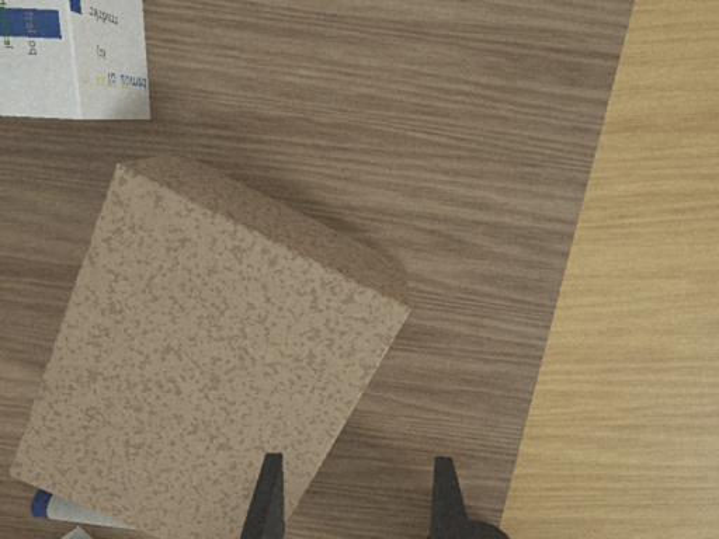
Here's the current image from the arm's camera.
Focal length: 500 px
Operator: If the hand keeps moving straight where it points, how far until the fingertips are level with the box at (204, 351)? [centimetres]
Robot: 7.4 centimetres.
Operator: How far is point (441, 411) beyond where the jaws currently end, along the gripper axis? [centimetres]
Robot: 12.7 centimetres.
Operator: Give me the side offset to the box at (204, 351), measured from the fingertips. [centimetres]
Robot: 5.6 centimetres left.
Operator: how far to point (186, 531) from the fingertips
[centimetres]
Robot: 13.3 centimetres.
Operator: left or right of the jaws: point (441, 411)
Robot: Right.
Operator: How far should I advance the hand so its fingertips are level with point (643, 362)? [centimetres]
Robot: 12.4 centimetres.
